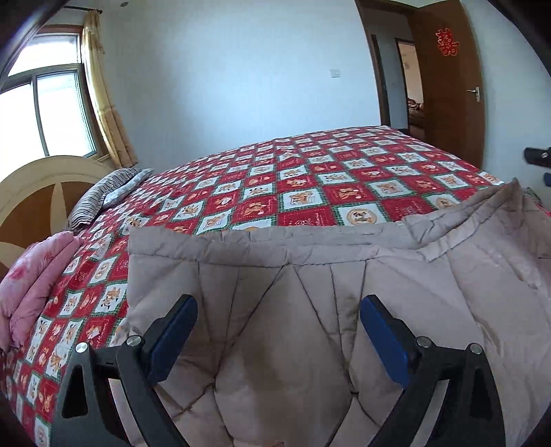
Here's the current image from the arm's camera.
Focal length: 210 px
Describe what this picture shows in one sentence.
A gripper with two black fingers is up against a bunched grey quilted cover on a bed with a red patterned bedspread, in a room with a window and an open door.
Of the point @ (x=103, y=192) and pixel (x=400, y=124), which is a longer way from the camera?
pixel (x=400, y=124)
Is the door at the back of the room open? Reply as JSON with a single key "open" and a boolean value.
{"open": true}
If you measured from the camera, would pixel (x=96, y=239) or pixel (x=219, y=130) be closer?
pixel (x=96, y=239)
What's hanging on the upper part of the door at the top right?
A red ornament
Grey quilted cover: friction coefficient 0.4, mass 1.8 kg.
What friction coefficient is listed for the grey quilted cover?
0.4
